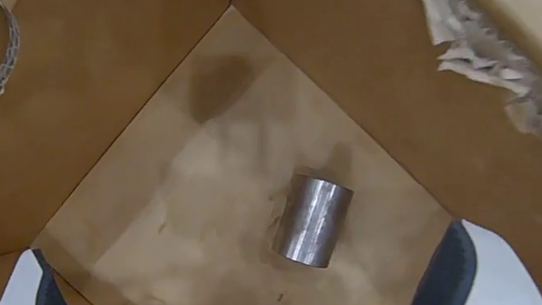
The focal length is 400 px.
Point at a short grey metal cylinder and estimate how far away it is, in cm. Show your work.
Position in the image: (314, 211)
Endpoints: (299, 262), (324, 180)
Size in the image = √((324 - 299)² + (262 - 180)²) = 86 px
Real size ≈ 5.2 cm
Distance from the camera = focal length · real size / size in the image = 400 · 5.2 / 86 = 24.2 cm
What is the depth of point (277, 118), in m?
0.262
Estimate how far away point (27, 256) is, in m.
0.106
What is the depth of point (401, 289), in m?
0.274
